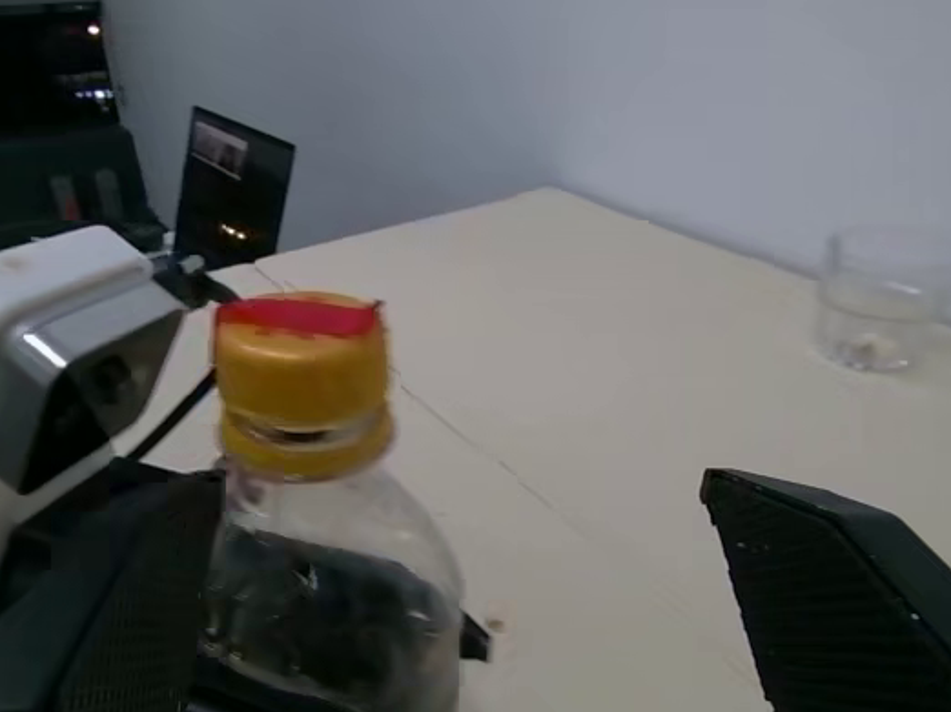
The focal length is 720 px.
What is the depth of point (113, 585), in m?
0.067
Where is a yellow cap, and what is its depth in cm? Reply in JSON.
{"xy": [301, 359], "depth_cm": 10.8}
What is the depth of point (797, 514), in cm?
8.0
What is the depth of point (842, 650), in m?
0.072
